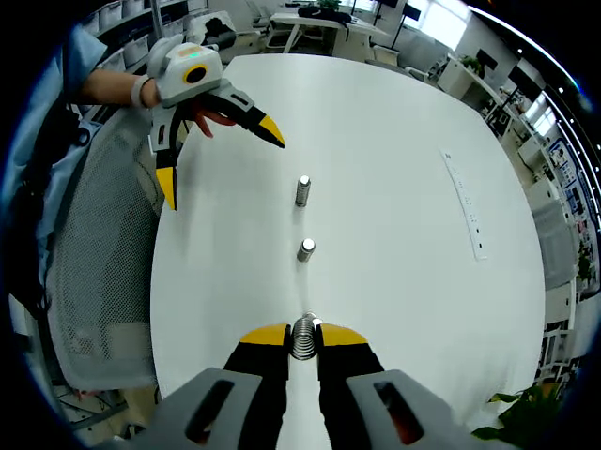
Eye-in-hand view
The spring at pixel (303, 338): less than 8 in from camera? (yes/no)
yes
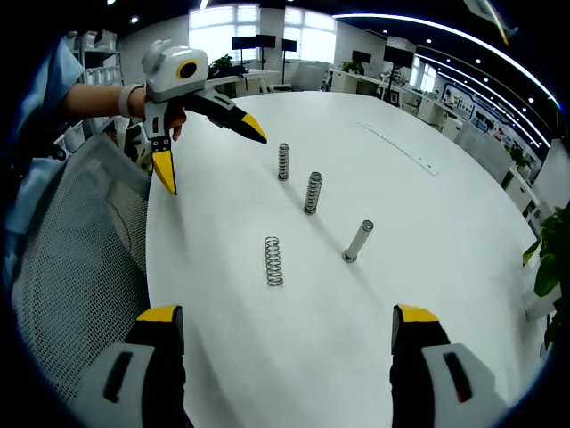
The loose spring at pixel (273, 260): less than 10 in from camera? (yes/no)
yes
